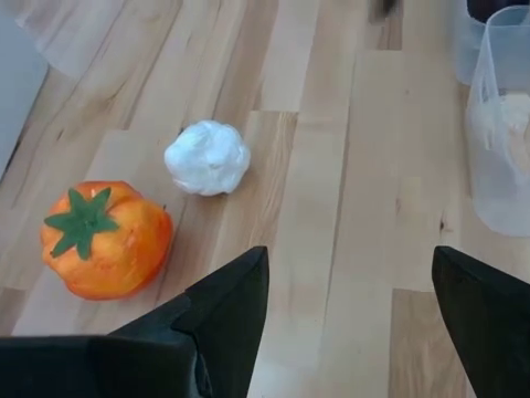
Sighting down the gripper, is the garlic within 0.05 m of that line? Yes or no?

no

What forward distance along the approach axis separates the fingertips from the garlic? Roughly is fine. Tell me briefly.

0.15 m along the approach axis.

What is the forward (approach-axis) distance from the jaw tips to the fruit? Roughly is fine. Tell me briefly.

0.10 m ahead.

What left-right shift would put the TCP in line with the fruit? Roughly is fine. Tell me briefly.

Should be 0.14 m to the left.

